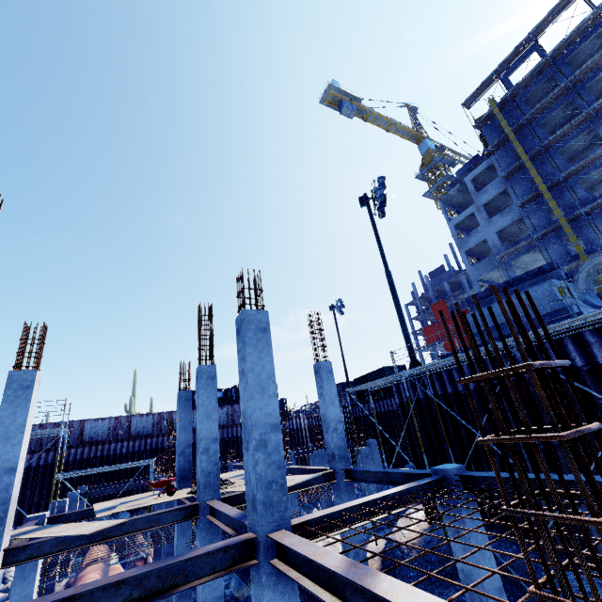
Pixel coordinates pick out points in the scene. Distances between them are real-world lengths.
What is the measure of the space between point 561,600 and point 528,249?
37.9 metres

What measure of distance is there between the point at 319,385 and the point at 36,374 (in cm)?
945

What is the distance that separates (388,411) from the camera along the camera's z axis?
25.9 metres

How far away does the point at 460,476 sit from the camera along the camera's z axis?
7480mm

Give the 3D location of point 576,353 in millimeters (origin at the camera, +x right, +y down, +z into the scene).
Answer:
(8155, 1547, 8922)

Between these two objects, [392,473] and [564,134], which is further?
[564,134]

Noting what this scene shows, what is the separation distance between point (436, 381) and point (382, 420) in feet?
50.2

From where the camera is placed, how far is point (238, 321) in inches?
272

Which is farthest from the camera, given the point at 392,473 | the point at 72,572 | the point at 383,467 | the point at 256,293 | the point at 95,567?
the point at 383,467

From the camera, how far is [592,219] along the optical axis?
88.3 ft

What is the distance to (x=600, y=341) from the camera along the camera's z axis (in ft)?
28.0

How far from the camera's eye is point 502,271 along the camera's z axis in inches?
1318

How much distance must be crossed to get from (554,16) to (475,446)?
43180 millimetres

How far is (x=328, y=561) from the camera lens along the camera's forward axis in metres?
3.73

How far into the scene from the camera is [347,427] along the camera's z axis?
30672 millimetres

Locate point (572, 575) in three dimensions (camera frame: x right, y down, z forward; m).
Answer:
(7.31, 7.39, 8.11)

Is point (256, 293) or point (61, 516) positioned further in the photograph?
point (61, 516)

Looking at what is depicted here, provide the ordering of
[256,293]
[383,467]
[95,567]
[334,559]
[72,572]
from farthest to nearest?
1. [383,467]
2. [72,572]
3. [95,567]
4. [256,293]
5. [334,559]

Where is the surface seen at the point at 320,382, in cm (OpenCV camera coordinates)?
(82, 346, 1281)

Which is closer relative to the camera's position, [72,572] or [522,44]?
[72,572]

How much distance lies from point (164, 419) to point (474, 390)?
98.0 ft

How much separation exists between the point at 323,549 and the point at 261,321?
4.13 m

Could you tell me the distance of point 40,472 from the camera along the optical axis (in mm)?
25078
